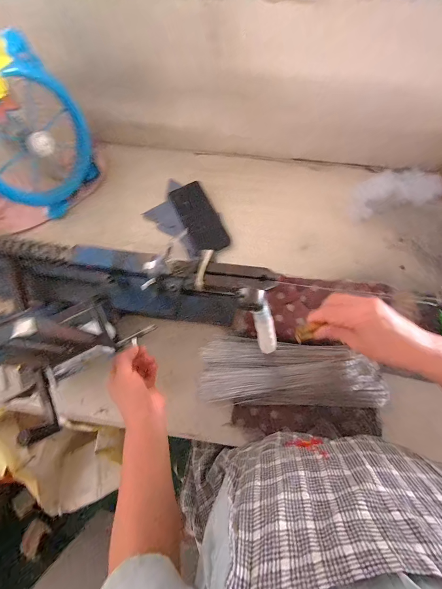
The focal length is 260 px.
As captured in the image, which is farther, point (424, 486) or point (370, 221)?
point (370, 221)

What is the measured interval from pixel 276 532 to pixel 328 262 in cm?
45.6

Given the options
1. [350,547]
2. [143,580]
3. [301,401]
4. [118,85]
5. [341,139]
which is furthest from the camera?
[341,139]

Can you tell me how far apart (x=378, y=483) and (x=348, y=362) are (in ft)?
0.66

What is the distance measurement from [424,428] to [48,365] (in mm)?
625

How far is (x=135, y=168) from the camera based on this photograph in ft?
1.96

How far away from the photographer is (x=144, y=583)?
0.21m

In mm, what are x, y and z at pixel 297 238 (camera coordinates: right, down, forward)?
(165, -120, 548)

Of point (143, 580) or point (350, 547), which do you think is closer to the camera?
point (350, 547)

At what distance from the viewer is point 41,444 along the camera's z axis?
50.1cm

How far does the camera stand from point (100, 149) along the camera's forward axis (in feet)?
1.92

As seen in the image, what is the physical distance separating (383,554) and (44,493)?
58.4 centimetres

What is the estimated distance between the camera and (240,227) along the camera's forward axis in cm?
56.0

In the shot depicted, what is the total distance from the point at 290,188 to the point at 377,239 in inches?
8.40

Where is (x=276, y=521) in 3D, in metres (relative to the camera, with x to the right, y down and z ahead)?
(0.045, 0.184, 0.207)

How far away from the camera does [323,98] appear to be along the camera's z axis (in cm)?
50.3

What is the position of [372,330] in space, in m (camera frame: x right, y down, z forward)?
(0.171, 0.040, 0.288)

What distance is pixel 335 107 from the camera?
0.52m

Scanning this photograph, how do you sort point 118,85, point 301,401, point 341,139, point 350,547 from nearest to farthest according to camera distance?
point 350,547
point 301,401
point 118,85
point 341,139

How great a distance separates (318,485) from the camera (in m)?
0.23

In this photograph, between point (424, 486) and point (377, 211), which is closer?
point (424, 486)

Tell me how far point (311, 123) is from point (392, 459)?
1.970 ft

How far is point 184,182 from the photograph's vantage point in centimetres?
59.1
